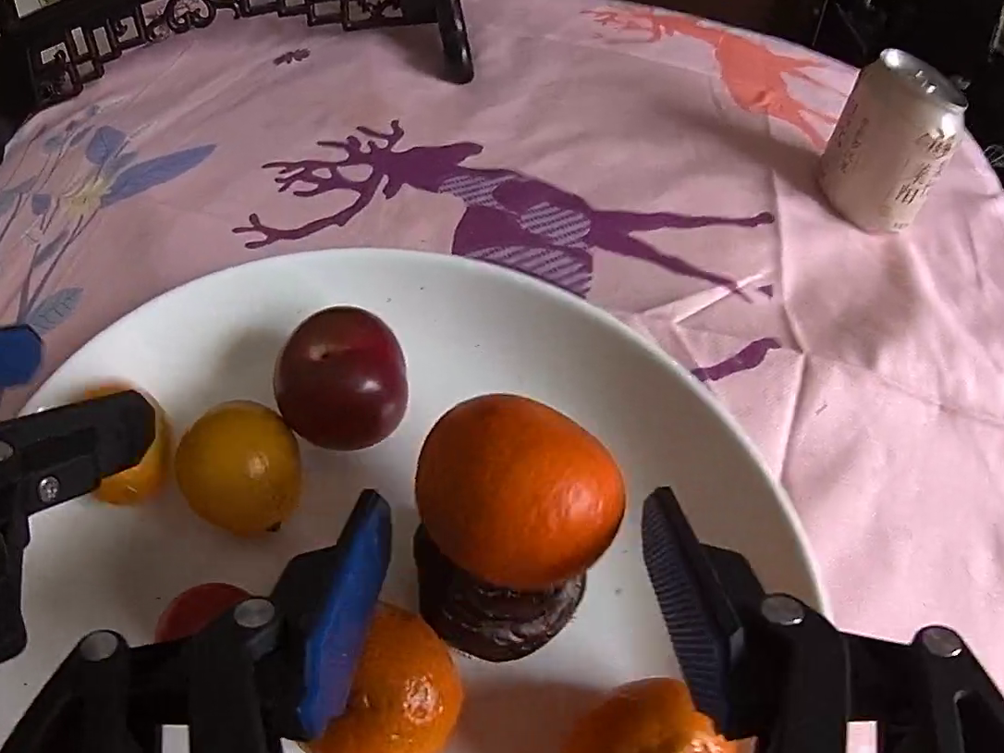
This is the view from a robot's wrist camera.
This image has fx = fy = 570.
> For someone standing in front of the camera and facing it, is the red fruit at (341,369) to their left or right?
right
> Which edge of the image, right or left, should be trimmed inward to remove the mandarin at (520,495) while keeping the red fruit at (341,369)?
right
